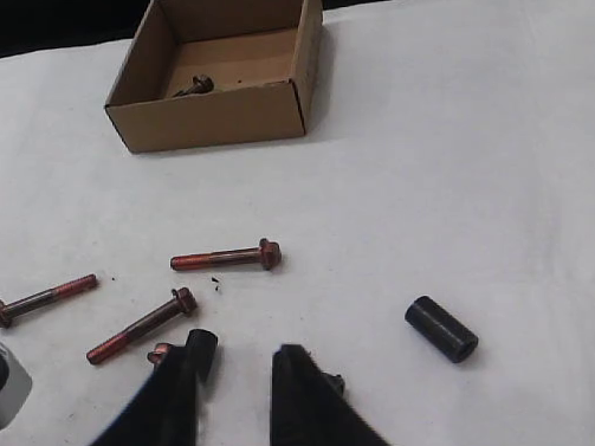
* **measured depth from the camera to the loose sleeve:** 12 inches
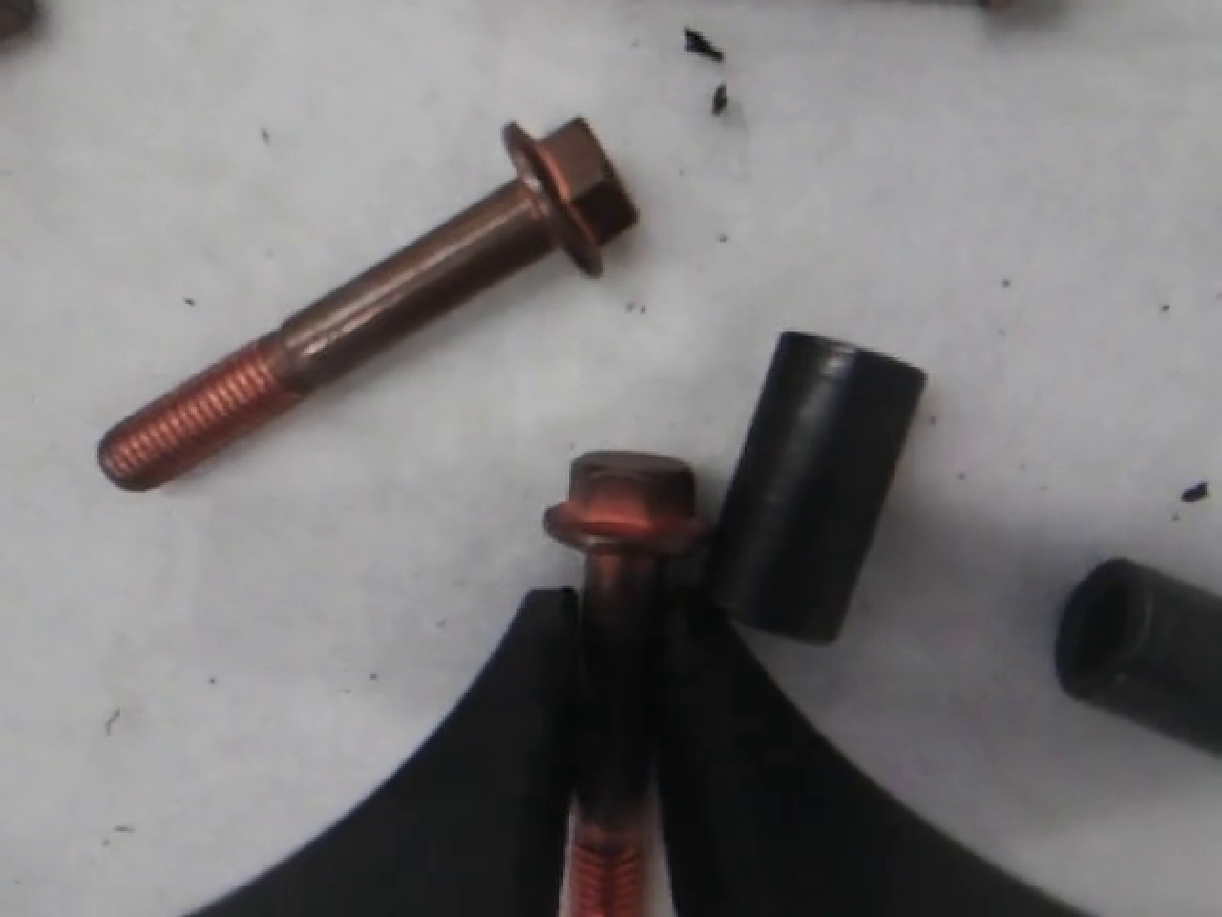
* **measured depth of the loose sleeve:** 4 inches
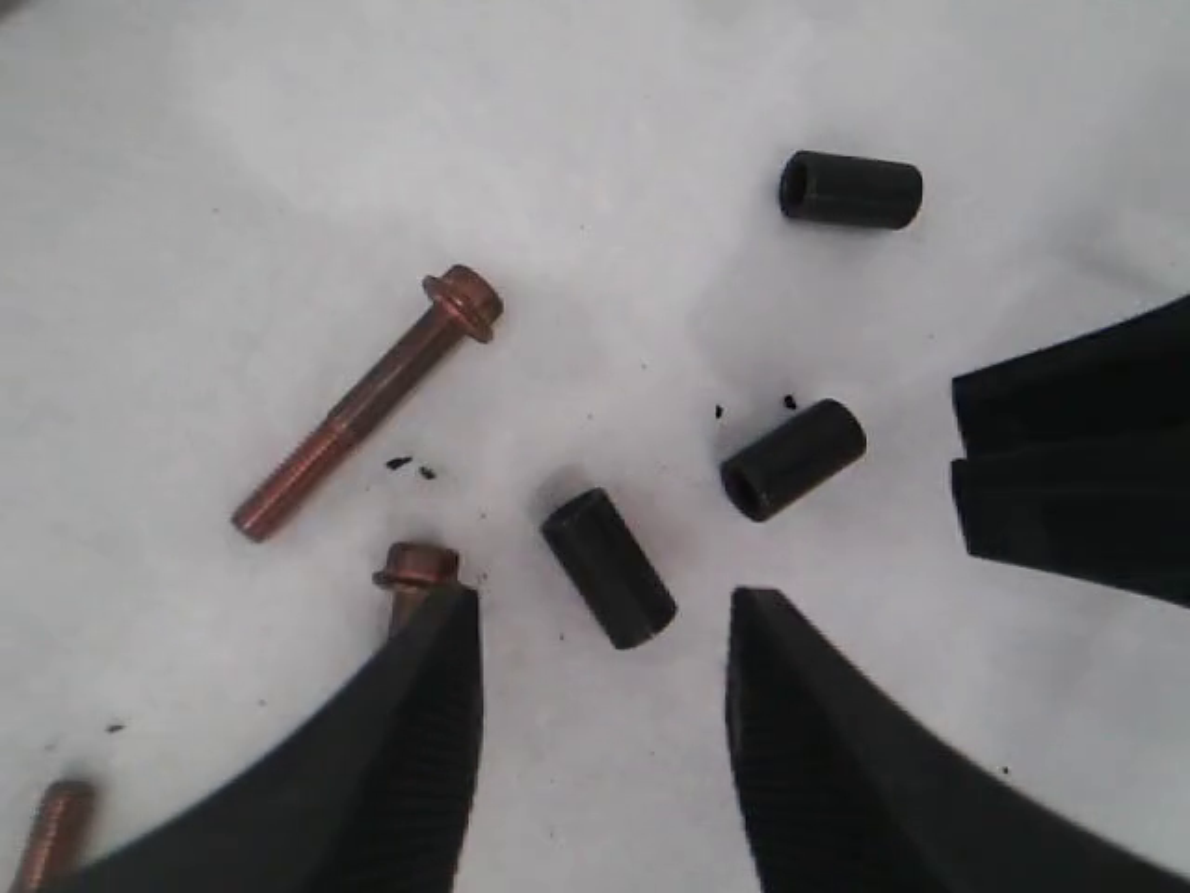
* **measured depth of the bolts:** 8 inches
